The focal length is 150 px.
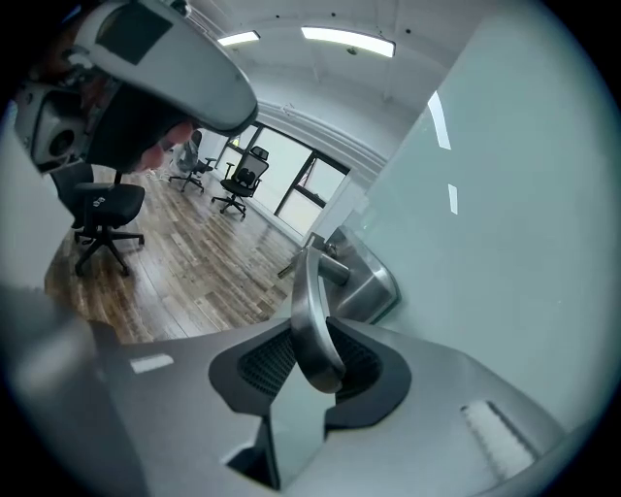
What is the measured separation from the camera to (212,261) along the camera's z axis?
4.404 ft

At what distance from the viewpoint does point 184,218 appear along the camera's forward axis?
1.50 metres

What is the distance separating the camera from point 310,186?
293.2cm

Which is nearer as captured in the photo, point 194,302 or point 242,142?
point 194,302

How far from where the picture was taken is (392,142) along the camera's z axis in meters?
2.03

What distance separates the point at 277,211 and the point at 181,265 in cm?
236.1

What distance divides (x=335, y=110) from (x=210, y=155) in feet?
10.32

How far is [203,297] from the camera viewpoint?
39.52 inches

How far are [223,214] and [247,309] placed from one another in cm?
170.7

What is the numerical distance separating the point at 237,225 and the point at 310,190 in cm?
161.7

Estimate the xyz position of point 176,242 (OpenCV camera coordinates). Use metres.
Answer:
(-1.407, -0.042, 1.185)

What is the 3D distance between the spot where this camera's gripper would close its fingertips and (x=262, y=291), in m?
1.52

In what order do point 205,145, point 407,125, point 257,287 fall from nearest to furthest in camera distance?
point 257,287 → point 407,125 → point 205,145

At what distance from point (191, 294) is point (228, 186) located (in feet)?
5.98

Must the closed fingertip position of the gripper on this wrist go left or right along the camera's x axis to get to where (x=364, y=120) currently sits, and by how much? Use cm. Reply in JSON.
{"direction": "right", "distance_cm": 93.8}

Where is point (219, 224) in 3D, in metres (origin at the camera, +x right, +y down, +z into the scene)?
(-1.341, -0.311, 1.893)

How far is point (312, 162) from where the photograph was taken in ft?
9.21

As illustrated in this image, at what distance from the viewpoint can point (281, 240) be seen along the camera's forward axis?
8.710 ft

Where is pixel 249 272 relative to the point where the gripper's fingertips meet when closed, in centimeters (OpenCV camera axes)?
(-70.9, 24.2, 146.8)

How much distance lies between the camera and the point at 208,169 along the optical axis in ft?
7.37

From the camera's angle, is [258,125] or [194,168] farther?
[258,125]

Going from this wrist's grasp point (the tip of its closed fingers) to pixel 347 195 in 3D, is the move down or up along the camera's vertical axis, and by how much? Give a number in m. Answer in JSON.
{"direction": "up", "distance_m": 0.958}

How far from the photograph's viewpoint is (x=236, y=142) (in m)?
2.98

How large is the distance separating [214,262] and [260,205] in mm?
2156

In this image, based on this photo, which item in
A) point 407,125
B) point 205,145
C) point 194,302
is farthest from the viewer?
point 205,145

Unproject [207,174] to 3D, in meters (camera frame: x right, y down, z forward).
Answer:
(-2.627, -1.792, 2.964)

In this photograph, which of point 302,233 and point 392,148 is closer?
point 392,148
